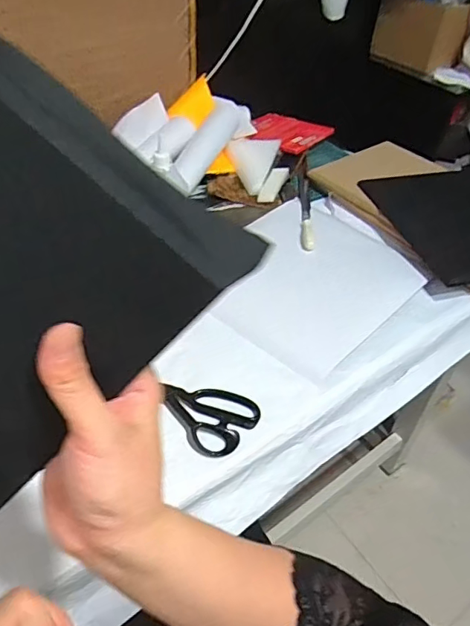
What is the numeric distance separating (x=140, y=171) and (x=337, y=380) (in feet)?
1.543

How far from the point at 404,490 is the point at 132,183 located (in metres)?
1.240

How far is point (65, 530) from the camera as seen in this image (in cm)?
26.1

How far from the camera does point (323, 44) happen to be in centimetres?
127.7

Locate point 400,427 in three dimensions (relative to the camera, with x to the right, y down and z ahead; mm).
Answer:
(419, 289, 1273)

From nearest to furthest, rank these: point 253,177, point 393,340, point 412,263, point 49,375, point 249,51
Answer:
point 49,375 → point 393,340 → point 412,263 → point 253,177 → point 249,51

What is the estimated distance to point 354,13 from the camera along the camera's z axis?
1.261 m

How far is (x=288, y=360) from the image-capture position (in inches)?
27.09

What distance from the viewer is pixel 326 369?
65.9 cm

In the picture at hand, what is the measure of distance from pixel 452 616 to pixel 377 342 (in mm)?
807

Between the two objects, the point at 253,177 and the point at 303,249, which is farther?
the point at 253,177

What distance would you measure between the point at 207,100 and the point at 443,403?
860mm

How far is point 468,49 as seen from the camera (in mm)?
1313

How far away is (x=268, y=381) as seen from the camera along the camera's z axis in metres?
0.678

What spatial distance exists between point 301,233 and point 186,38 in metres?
0.477

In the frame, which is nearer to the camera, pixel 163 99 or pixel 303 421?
pixel 303 421

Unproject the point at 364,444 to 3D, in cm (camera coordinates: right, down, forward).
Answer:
(35.3, 35.9, 137.7)

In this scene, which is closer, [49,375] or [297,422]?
[49,375]

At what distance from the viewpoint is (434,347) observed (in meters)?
0.774

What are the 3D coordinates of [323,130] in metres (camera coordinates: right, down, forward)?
(0.200, -0.411, 1.134)

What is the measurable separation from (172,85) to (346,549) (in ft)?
3.694

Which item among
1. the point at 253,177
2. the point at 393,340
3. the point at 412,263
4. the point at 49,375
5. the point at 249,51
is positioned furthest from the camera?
the point at 249,51

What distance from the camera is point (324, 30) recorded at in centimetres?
125.7
